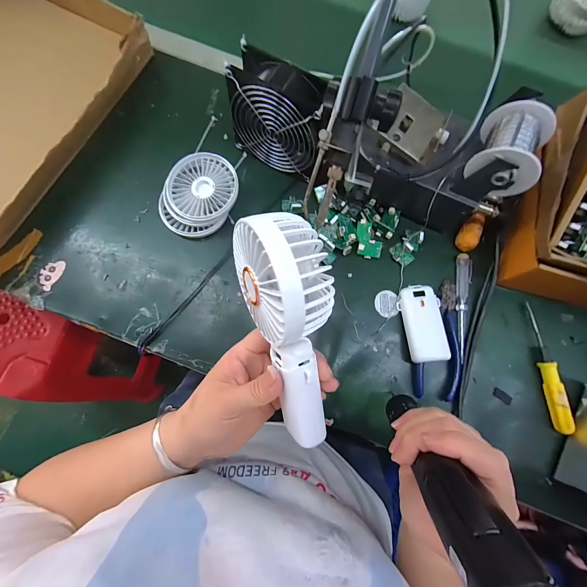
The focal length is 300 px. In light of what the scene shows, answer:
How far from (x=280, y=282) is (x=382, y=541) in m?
0.382

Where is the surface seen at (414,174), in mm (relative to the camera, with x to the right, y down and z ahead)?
(138, -136, 339)

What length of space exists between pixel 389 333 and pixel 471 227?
0.571 feet

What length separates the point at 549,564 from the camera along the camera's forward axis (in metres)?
0.593

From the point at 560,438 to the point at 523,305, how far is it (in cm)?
16.3

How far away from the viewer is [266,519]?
0.796ft

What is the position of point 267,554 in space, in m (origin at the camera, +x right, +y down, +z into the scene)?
(-0.019, 0.196, 0.223)

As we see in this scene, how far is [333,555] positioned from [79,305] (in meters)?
0.374

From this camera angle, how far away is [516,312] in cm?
38.7

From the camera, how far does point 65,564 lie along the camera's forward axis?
187 millimetres

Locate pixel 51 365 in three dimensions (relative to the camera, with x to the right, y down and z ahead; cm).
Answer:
(-46.7, 14.0, 57.1)

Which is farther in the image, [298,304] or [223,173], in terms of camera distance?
[223,173]

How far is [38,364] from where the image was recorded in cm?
57.1

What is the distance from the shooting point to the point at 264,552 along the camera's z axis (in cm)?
22.3

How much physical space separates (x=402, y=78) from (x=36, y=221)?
1.806 feet

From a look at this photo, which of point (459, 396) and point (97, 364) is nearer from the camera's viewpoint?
point (459, 396)

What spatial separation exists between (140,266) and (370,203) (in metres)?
0.313

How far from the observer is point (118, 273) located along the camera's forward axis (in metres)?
0.377

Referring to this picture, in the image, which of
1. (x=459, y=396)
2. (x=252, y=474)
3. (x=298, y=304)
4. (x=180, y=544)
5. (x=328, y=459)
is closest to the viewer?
(x=298, y=304)

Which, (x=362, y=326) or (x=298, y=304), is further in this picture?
(x=362, y=326)

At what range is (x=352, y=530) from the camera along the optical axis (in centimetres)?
26.5

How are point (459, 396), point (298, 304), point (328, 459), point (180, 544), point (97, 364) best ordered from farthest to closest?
point (97, 364), point (328, 459), point (459, 396), point (180, 544), point (298, 304)

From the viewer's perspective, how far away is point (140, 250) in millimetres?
386
